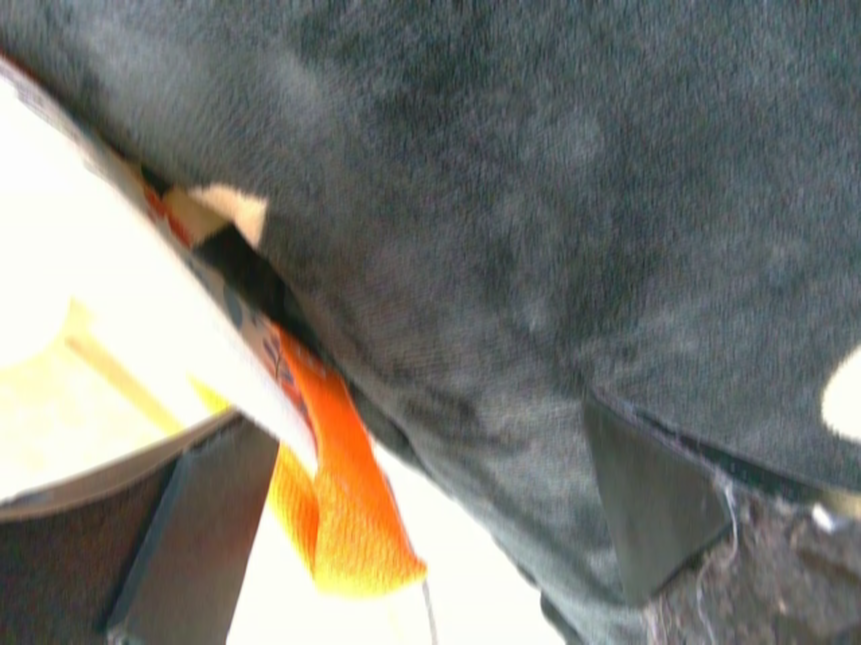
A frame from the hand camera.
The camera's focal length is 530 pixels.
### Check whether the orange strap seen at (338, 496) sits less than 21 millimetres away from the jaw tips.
No

